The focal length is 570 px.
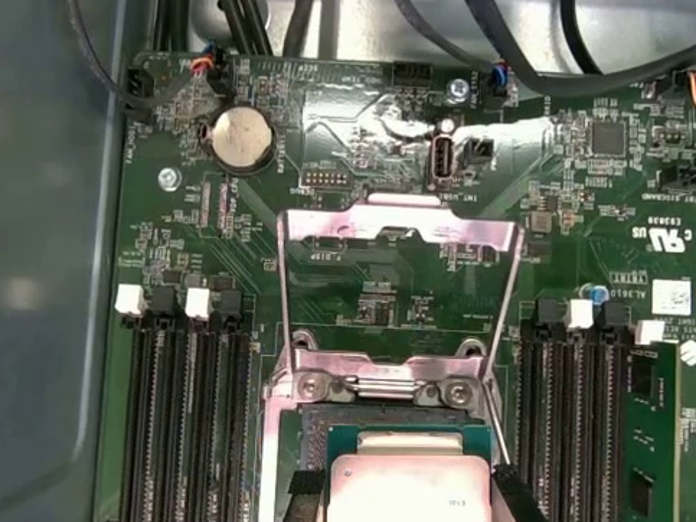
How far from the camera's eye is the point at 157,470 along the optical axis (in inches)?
7.18

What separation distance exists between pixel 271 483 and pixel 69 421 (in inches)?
2.49

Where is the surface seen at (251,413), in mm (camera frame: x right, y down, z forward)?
(-30, 48, 183)

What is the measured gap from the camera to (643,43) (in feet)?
0.68

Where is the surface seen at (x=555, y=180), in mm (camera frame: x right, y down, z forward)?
(70, -27, 189)

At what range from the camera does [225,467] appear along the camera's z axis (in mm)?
182

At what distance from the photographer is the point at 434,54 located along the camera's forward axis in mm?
206

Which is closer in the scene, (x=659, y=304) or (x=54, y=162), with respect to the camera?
(x=54, y=162)

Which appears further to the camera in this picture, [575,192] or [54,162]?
[575,192]

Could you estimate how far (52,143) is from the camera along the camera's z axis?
0.16 metres

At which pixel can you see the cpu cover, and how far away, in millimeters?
(349,225), 141 millimeters

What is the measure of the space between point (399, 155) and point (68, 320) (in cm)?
11.4

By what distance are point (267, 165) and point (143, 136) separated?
1.68 inches

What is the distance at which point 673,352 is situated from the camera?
153 mm

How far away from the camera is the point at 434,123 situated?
191 millimetres

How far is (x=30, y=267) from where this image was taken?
0.489ft

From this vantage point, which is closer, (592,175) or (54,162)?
(54,162)

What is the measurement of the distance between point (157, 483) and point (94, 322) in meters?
0.05
